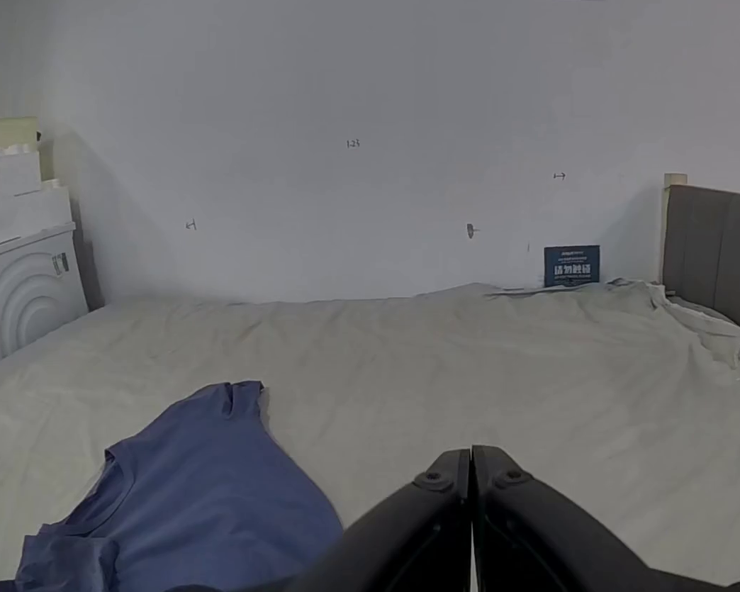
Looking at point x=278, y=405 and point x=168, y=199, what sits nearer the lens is point x=278, y=405.
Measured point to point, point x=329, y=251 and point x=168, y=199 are 677 millimetres apart.
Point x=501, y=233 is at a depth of 1142 millimetres.
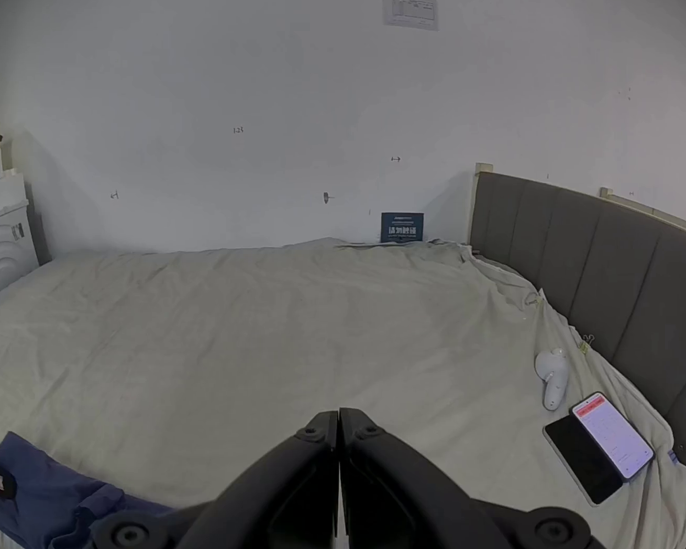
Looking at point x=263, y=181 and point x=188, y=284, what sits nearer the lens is point x=188, y=284.
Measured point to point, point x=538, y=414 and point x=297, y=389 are 387 millimetres apart.
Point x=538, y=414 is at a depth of 365 millimetres.
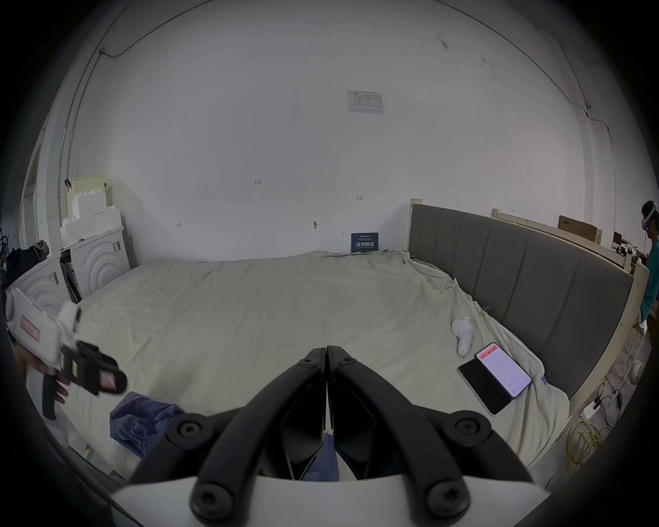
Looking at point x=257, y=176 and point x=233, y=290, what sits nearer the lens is point x=233, y=290.
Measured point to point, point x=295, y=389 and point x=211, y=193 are 1348 millimetres apart.
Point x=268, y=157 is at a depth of 1021 millimetres.
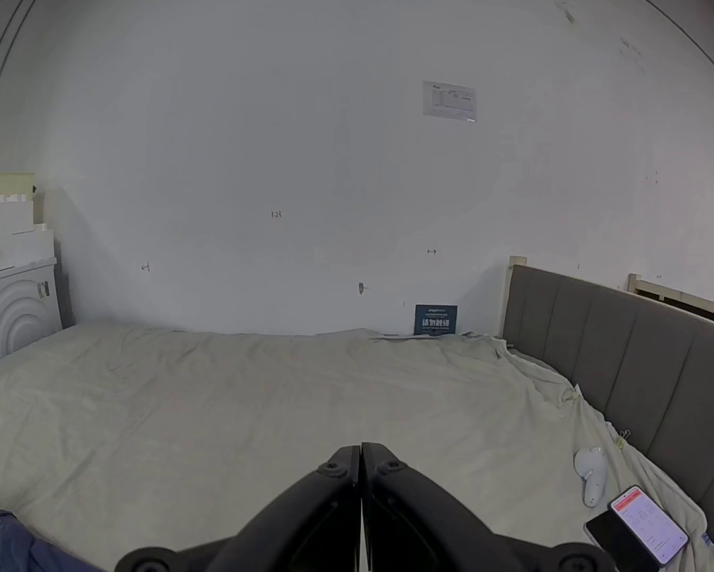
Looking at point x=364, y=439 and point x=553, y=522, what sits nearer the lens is point x=553, y=522.
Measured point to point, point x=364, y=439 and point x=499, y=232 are 1003 millimetres apart.
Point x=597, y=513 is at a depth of 272 millimetres.
